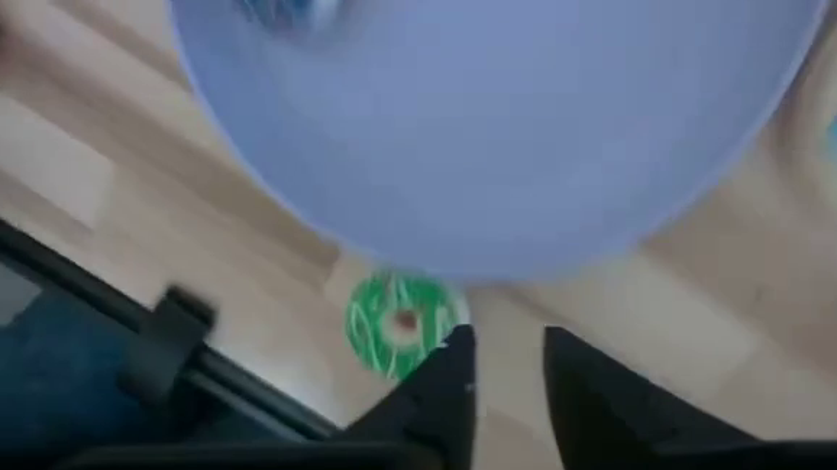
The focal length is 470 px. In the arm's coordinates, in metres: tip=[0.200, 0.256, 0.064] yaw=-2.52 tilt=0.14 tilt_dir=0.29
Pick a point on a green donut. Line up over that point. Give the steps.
Green donut: pixel (401, 321)
Going straight down, the gripper lands at: (517, 272)
Gap right in the image ≈ -0.042 m
Gap up in the image ≈ -0.025 m
Image right, in the arm's axes = (cos(yaw), sin(yaw)) = (cos(-2.52), sin(-2.52)) = (-0.813, -0.582)
Image up, in the arm's axes = (-sin(yaw), cos(yaw)) = (0.582, -0.813)
Move = gap right · image right + gap up · image up = -0.042 · (-0.813, -0.582) + (-0.025) · (0.582, -0.813) = (0.020, 0.045) m
New position = tip + move = (0.200, 0.256) + (0.020, 0.045) = (0.220, 0.301) m
Length of the move = √(0.020² + 0.045²) = 0.049 m
Lined up before moving (within 0.02 m)? 0.049 ≥ 0.02, so no
